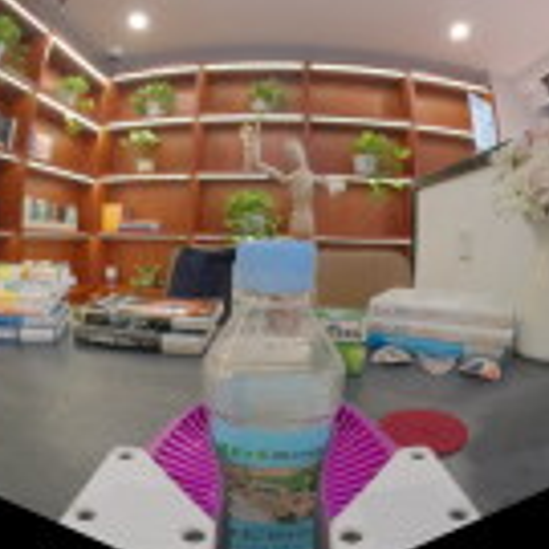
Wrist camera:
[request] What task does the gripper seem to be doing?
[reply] Grasping a bottle
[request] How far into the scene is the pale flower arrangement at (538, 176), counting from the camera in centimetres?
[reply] About 37.3 centimetres from the camera.
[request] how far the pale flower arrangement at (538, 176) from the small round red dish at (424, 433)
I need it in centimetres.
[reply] About 37.0 centimetres, straight-line.
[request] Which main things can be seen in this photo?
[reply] A plastic bottle, stacks of books, a red disc, potted plants, shelves, a wooden figure and pale flowers are in view.
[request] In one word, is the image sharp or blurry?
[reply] Blurry
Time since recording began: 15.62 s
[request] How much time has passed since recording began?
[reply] 15.62 s have passed since recording began.
